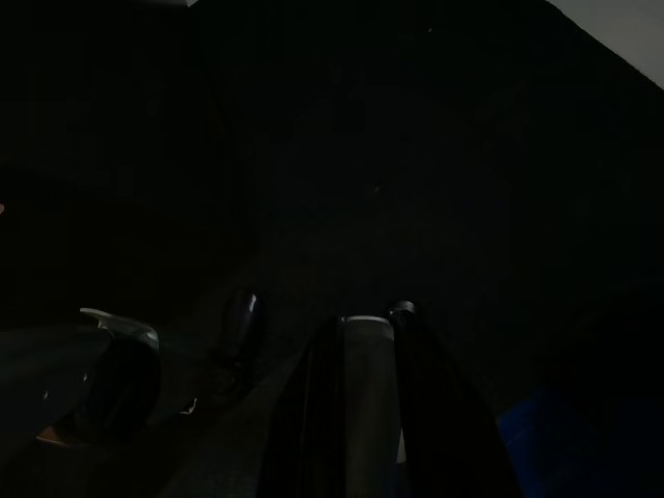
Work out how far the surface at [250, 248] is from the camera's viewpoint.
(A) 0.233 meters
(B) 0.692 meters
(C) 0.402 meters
(B)
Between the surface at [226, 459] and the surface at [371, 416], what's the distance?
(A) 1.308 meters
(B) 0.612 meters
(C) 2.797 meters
(B)
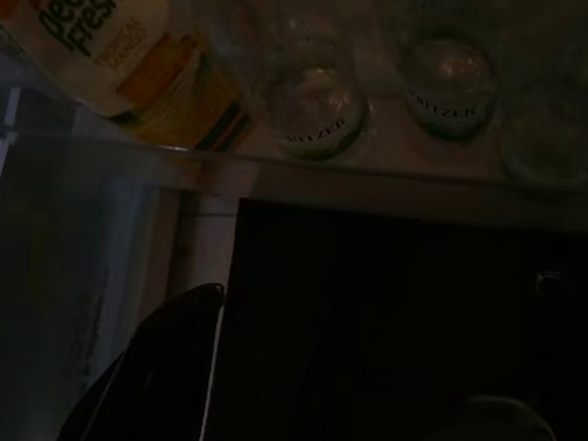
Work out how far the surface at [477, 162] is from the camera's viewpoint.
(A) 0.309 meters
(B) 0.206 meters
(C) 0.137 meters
(A)
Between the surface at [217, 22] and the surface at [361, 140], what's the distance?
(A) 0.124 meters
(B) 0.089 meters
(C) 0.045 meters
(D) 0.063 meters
(A)
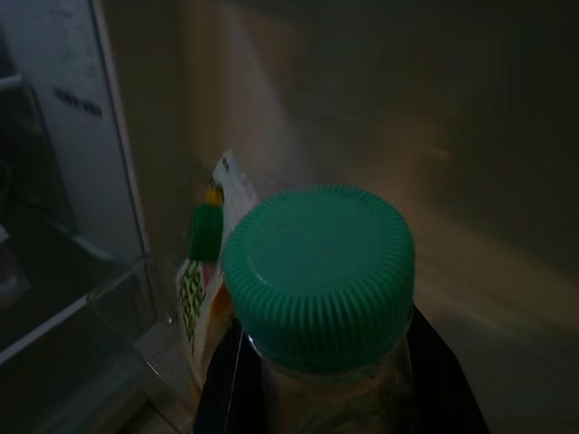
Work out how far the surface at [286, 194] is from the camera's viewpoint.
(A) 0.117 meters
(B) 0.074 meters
(B)
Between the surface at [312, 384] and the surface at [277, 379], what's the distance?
0.007 meters
